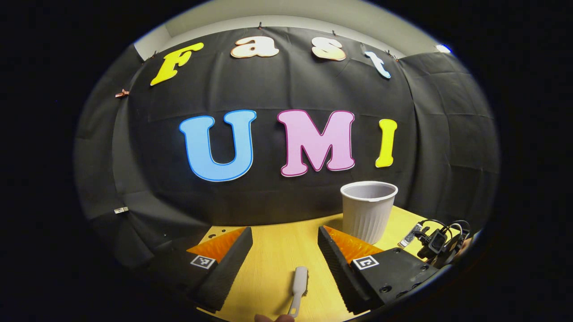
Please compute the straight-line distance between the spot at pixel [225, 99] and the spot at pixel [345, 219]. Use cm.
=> 68.3
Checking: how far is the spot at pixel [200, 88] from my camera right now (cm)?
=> 42.6
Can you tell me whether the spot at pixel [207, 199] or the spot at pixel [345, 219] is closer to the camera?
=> spot at pixel [345, 219]
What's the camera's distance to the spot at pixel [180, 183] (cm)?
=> 50.4
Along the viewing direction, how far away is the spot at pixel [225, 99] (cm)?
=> 46.2
